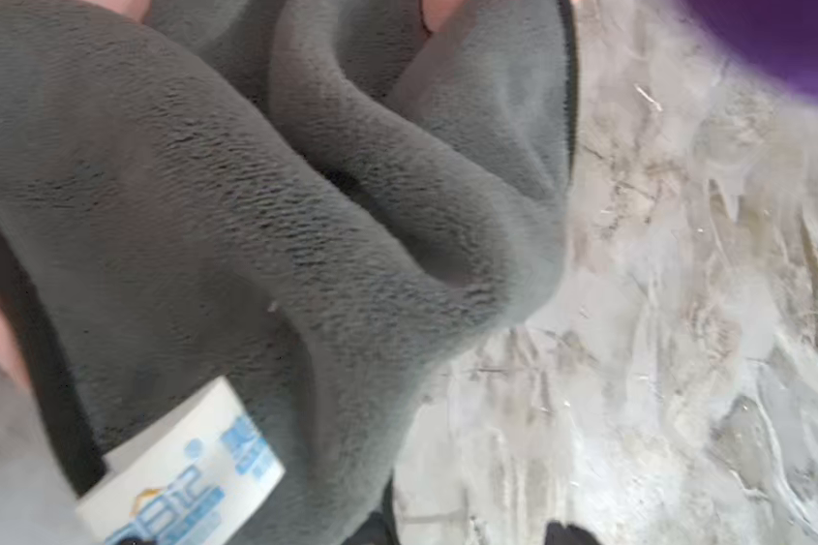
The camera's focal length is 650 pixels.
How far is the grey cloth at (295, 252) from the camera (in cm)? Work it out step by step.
Actual size ≈ 13.9 cm
Edge pixels: (8, 314), (564, 195)
Apparent size = √((564 - 8)² + (314 - 195)²) = 569 px
Depth = focal length × actual size / apparent size = 650 × 13.9 / 569 = 15.9 cm
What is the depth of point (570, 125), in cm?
20.0
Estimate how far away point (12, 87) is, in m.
0.200
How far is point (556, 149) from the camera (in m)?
0.191
